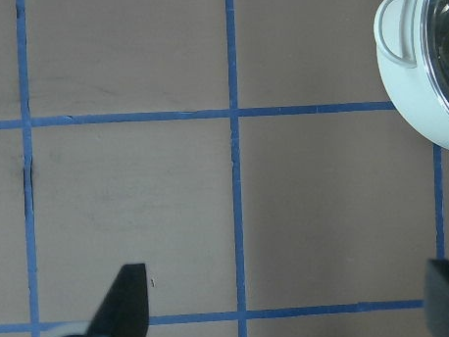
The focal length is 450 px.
Quick one: depth of the pot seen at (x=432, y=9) (millimeters)? Leave out the unit. 403
I'm the arm. In my wrist camera, how far is the pot above or below where I'm pointing (millimeters)? up 120
left or right to line up w/ the pot? right
